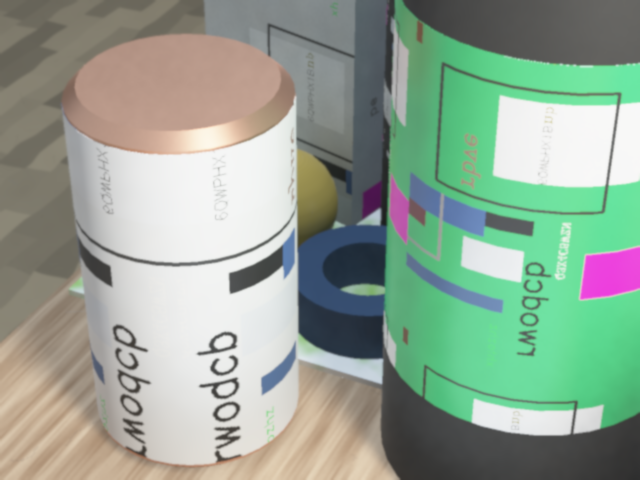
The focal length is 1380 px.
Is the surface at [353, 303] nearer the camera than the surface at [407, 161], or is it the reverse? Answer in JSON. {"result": "surface at [407, 161]"}
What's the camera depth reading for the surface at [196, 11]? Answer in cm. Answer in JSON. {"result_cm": 240.6}
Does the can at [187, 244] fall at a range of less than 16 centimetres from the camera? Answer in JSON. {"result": false}
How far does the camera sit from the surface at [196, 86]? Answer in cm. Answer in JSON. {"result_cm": 38.6}
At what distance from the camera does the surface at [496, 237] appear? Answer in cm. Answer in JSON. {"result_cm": 35.2}
